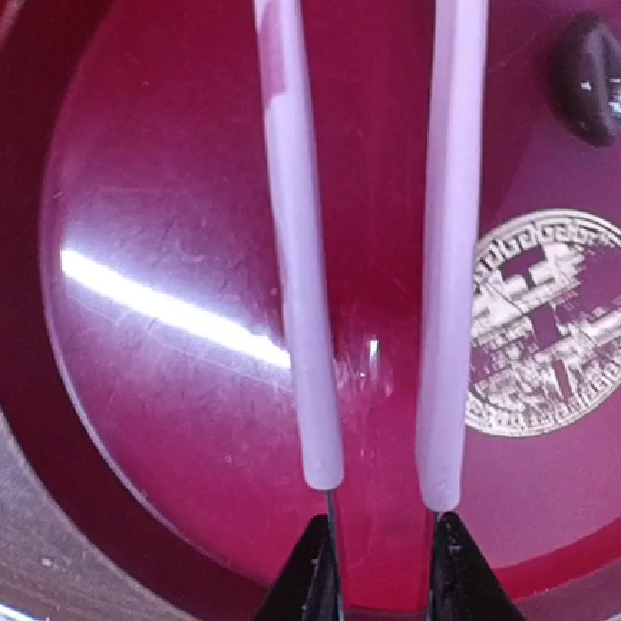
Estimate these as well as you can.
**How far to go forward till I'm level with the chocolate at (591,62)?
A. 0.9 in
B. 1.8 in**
B. 1.8 in

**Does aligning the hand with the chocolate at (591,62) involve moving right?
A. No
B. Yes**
B. Yes

